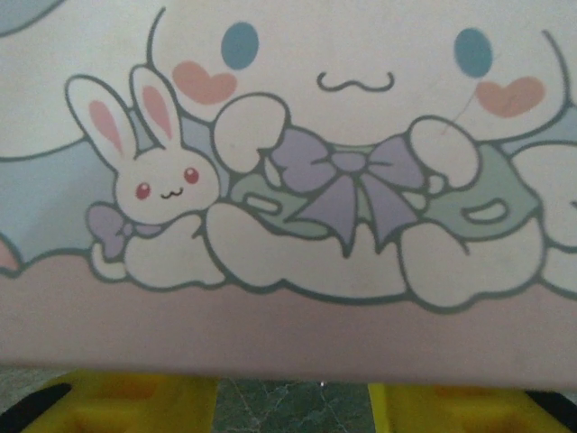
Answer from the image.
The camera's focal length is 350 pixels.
the spot at pixel x=150, y=397 camera range (centimetres) = 6
the spot at pixel x=406, y=368 depth (centimetres) = 6
true distance the spot at pixel x=406, y=368 to the spot at pixel x=281, y=400 (centimetres) = 7
direct distance the spot at pixel x=102, y=362–the spot at pixel x=274, y=417 (centimetres) = 7
